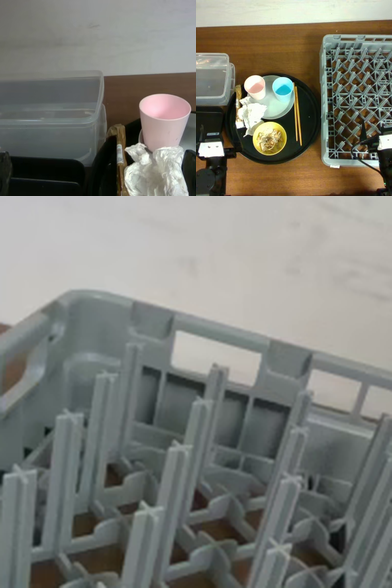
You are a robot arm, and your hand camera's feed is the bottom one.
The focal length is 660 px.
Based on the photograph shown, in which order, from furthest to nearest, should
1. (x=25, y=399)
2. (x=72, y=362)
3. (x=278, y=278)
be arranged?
(x=278, y=278) > (x=72, y=362) > (x=25, y=399)

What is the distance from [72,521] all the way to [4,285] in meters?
0.341

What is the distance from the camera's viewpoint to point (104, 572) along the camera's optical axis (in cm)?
32.4

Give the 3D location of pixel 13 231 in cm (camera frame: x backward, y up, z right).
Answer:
(-61.8, 13.9, -15.9)

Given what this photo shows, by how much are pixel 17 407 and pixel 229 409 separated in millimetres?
142

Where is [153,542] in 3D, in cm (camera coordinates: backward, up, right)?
(-26.8, -6.1, -1.7)

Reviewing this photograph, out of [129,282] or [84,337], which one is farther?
[129,282]

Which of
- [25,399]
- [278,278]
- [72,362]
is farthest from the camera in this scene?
[278,278]

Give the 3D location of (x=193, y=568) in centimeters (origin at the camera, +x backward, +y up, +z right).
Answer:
(-34.4, -9.3, -0.1)

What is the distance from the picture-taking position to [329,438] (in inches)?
17.29

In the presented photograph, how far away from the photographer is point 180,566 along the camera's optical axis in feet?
1.110

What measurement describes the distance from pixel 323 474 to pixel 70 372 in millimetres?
179

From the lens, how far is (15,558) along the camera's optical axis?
0.273 m

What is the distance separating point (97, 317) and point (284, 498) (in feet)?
0.601

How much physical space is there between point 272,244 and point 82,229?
0.166m

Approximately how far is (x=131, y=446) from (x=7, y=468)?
8.7 centimetres

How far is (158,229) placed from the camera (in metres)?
0.594

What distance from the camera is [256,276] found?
592mm

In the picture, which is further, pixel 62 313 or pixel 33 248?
pixel 33 248

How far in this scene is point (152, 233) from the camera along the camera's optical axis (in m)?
0.595

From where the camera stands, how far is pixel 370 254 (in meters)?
0.566

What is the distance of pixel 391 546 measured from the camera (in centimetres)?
30.9

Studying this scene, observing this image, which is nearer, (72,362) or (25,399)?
(25,399)
